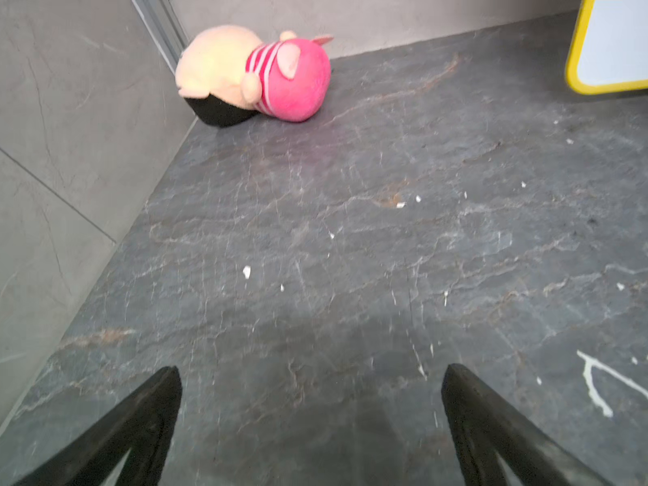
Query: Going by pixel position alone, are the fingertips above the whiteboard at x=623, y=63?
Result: no
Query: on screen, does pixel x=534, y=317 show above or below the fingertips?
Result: above
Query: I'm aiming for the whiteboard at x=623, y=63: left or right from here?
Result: right
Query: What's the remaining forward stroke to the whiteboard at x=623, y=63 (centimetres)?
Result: 16.6cm
